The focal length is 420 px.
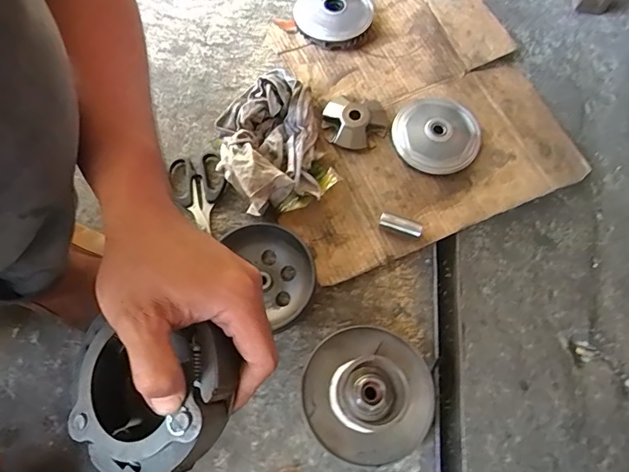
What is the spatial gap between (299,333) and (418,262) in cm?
16.8

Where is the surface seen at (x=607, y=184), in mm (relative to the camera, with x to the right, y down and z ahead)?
(425, -74, 610)

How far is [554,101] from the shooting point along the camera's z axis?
2.053 ft

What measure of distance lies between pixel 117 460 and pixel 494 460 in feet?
1.247

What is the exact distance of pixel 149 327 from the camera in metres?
0.221

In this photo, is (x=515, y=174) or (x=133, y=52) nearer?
(x=133, y=52)

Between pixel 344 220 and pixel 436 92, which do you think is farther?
pixel 436 92

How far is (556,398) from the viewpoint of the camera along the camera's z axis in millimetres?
481

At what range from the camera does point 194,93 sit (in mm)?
612

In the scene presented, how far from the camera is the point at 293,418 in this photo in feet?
1.490

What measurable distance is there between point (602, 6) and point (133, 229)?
2.806 feet

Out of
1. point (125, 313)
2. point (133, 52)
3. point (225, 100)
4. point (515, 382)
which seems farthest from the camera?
point (225, 100)

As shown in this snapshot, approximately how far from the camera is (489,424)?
45.7 centimetres

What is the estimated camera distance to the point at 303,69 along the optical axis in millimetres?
614

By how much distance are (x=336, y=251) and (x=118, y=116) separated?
30.4 cm

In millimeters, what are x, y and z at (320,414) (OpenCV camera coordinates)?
(6, 183, 433)

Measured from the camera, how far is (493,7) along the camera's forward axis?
2.195 feet

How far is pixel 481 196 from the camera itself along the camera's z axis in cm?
53.9

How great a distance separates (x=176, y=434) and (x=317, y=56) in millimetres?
551

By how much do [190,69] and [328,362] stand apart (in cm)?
46.8

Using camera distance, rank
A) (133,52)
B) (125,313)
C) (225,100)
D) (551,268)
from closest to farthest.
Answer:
(125,313)
(133,52)
(551,268)
(225,100)

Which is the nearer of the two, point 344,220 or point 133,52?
point 133,52

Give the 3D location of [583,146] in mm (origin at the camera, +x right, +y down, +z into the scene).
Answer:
(402, -134, 629)
